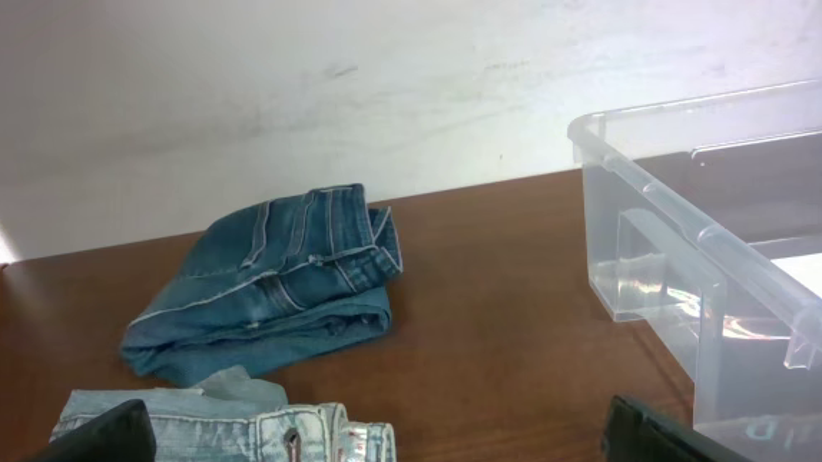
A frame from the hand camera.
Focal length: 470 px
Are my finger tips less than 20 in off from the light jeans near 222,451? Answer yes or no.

Yes.

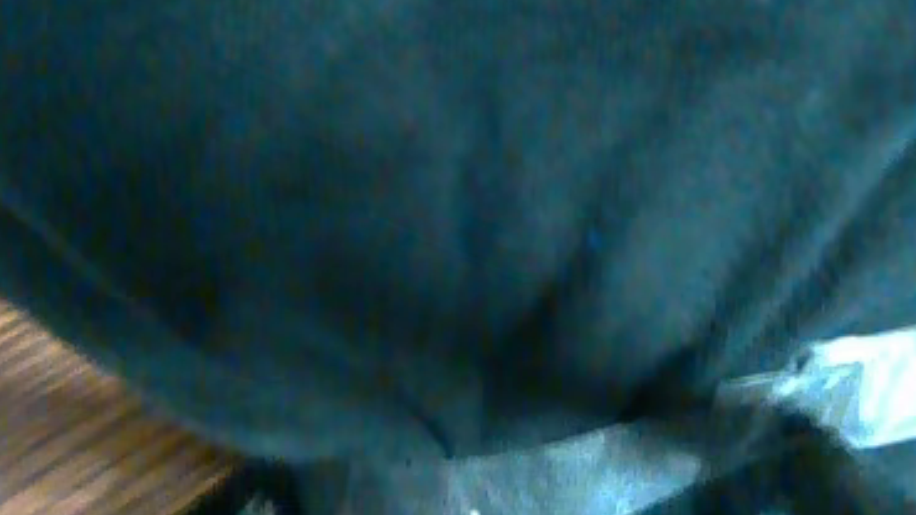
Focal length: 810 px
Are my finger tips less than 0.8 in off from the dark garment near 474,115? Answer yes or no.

No.

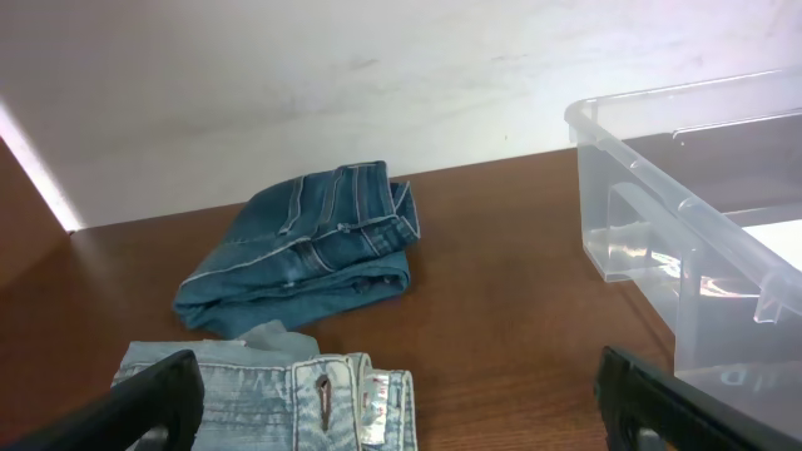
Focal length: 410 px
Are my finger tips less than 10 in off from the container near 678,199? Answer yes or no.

Yes.

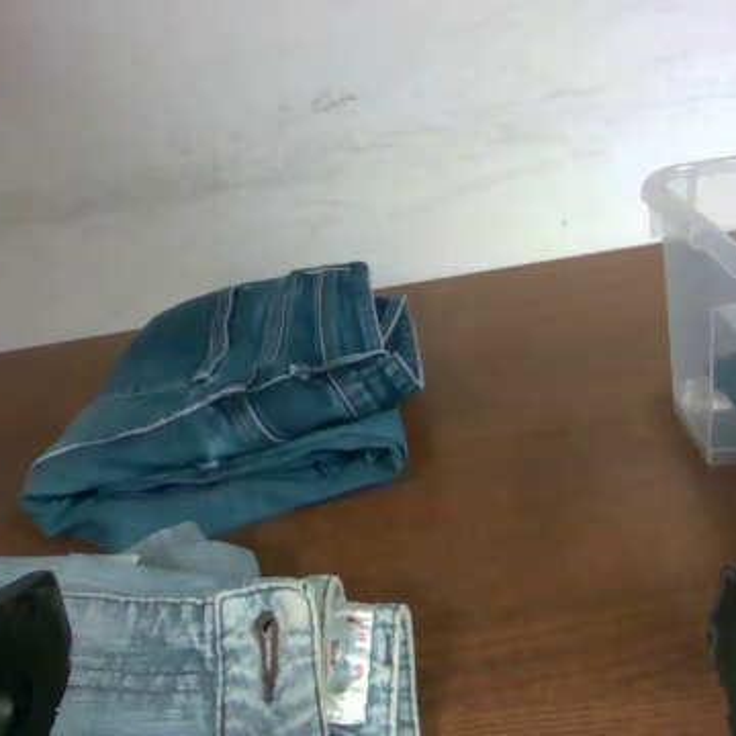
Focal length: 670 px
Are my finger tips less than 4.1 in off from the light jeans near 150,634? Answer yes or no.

No.

